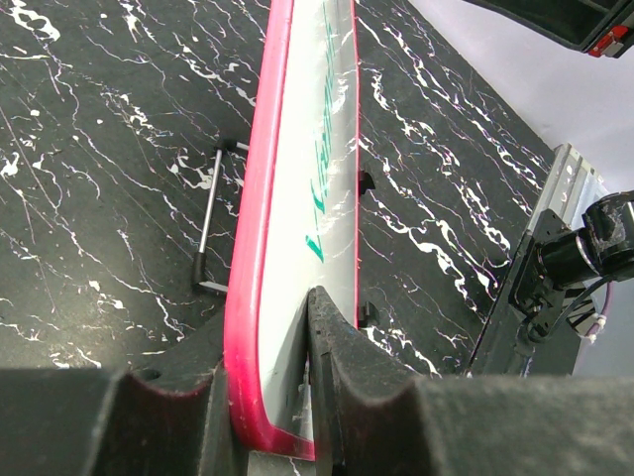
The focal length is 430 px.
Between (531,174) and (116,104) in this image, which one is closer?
(116,104)

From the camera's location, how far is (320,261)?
0.16 metres

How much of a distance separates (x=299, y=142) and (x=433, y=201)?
16.72 inches

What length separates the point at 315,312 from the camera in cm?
11.2

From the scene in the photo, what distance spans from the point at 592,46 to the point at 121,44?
1.227 ft

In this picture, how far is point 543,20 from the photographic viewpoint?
0.853ft

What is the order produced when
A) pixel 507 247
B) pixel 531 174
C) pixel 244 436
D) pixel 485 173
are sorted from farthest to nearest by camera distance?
pixel 531 174 > pixel 485 173 > pixel 507 247 > pixel 244 436

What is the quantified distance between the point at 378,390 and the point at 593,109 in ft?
2.68

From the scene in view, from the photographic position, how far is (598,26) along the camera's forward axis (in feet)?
0.81

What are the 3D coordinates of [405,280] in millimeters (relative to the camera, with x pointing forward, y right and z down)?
(453, 91, 44)

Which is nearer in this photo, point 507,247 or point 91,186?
point 91,186

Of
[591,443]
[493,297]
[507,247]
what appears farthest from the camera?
[507,247]

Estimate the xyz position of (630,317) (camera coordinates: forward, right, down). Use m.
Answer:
(0.642, 0.451, 0.115)

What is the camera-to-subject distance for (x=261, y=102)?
10.2 centimetres

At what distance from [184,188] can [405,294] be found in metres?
0.24

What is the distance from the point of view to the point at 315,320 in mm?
106

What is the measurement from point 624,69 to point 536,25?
1.679 feet

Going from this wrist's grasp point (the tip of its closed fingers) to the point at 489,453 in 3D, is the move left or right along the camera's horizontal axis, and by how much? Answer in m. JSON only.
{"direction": "right", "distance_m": 0.026}

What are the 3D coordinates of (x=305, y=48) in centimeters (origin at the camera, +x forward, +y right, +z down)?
(13.3, -0.4, -5.9)

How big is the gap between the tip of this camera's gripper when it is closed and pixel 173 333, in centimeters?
19.6

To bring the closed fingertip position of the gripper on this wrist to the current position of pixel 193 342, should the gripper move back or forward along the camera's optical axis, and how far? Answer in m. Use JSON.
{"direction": "back", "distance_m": 0.058}

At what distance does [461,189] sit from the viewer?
0.56 metres

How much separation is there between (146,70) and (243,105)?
3.85 inches

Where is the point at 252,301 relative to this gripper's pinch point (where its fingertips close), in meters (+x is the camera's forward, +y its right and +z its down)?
(-0.065, 0.001, -0.007)

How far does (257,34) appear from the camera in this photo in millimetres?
487

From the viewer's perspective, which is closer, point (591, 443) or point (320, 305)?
point (591, 443)

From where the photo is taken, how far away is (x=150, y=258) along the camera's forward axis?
0.33 metres
